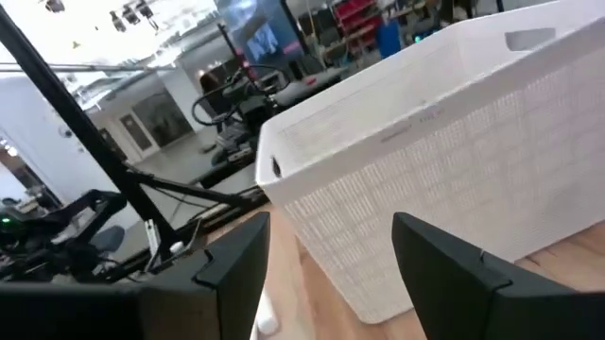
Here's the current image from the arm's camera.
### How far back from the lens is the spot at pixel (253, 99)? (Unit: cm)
about 60.8 centimeters

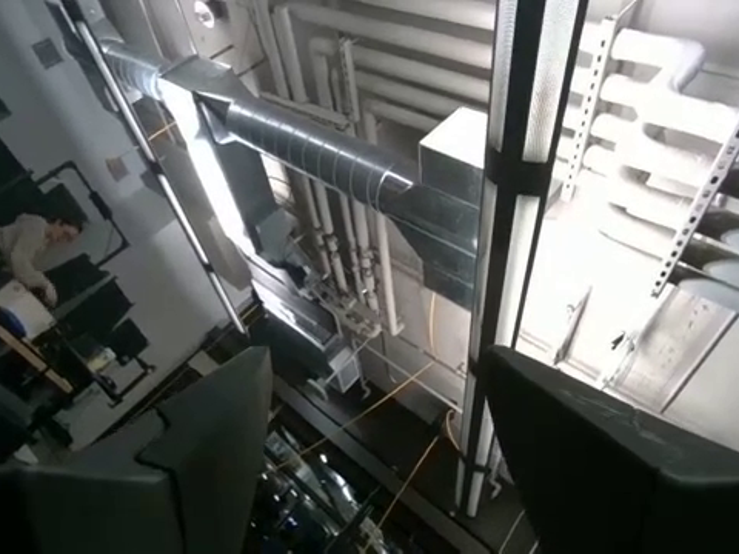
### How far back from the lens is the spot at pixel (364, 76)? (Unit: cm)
about 267.7 centimeters

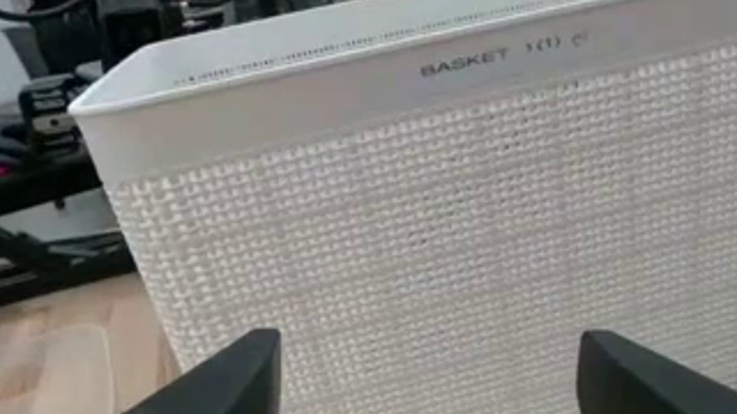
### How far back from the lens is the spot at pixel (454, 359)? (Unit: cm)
about 25.9 centimeters

